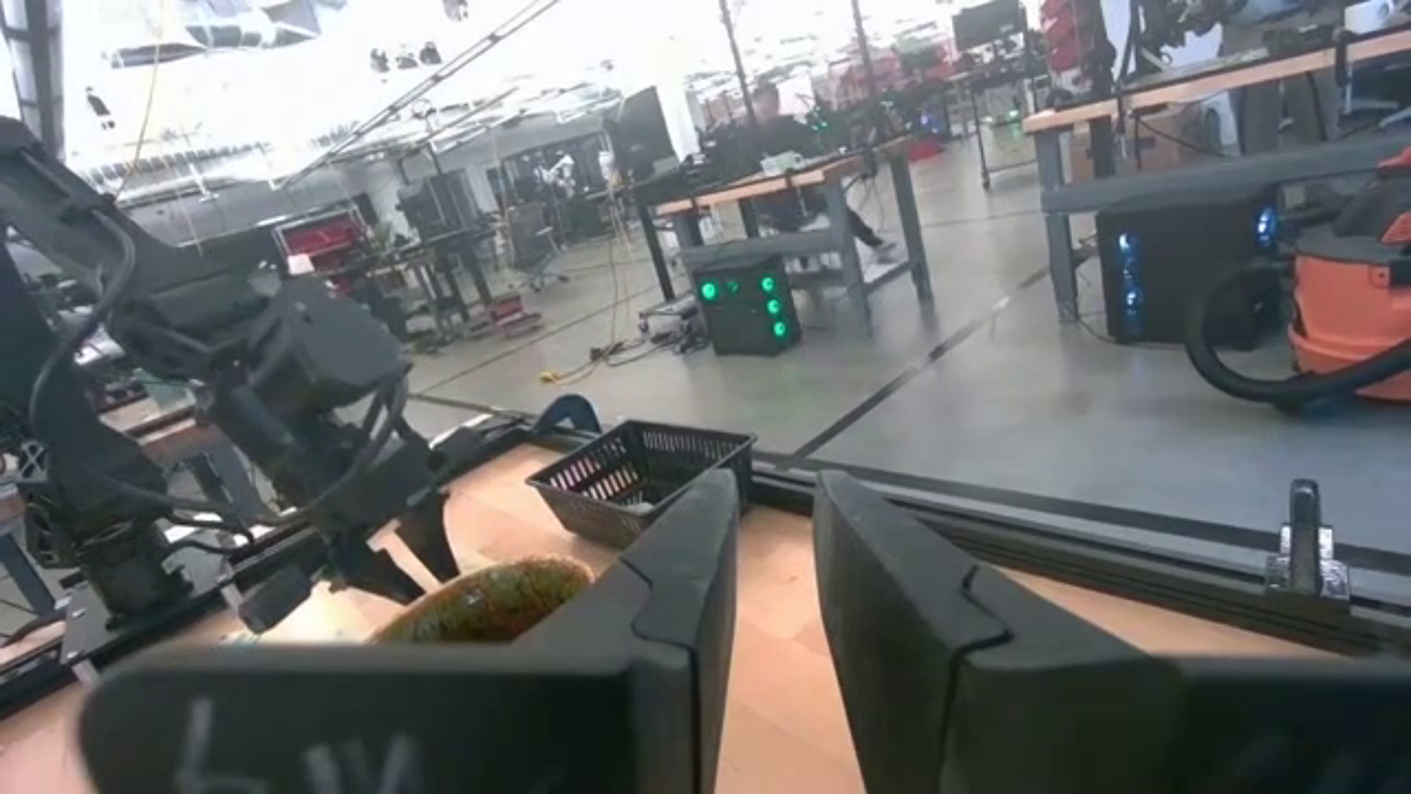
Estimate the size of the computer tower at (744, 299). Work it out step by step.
True size: about 52.7 cm
Edge pixels: (734, 259), (758, 353)
Apparent size = sqrt((758 - 734)^2 + (353 - 259)^2) = 97 px
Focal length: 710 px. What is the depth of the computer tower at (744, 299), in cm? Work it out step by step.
Distance from the camera = focal length * true size / apparent size = 710 * 52.7 / 97 = 385.7 cm
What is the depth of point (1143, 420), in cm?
217.0
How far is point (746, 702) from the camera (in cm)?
34.4
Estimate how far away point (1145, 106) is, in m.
2.764
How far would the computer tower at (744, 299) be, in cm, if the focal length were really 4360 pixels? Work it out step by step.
Distance from the camera = focal length * true size / apparent size = 4360 * 52.7 / 97 = 2368.8 cm
